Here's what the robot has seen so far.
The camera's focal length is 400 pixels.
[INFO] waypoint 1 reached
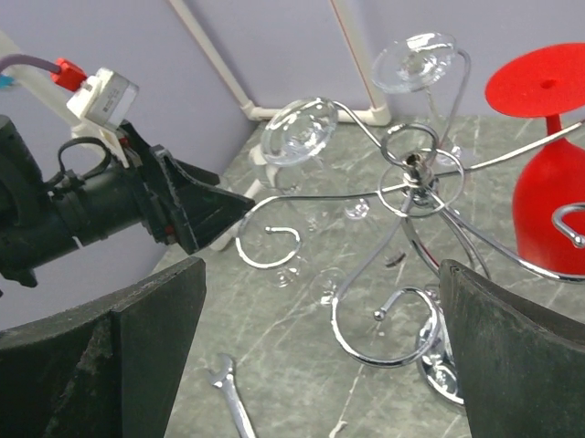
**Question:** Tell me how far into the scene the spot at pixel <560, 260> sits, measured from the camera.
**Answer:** 0.29 metres from the camera.

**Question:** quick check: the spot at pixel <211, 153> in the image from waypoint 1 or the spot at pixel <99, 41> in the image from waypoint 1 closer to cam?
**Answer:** The nearer one is the spot at pixel <99, 41> in the image from waypoint 1.

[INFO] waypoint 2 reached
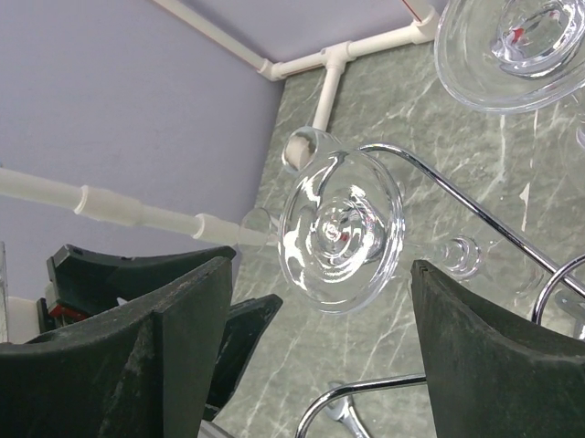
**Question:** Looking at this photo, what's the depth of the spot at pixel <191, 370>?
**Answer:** 0.11 metres.

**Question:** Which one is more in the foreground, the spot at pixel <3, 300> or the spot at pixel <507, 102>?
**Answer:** Pretty sure it's the spot at pixel <507, 102>.

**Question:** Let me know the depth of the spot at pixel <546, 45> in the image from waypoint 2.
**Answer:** It's roughly 0.12 metres from the lens.

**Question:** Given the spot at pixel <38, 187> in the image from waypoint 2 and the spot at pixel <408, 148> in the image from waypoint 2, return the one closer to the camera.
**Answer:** The spot at pixel <38, 187> in the image from waypoint 2 is in front.

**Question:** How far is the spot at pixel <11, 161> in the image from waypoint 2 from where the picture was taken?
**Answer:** Looks like 0.58 metres.

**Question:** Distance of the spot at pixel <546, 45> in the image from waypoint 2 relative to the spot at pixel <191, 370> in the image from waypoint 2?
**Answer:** ~0.15 metres

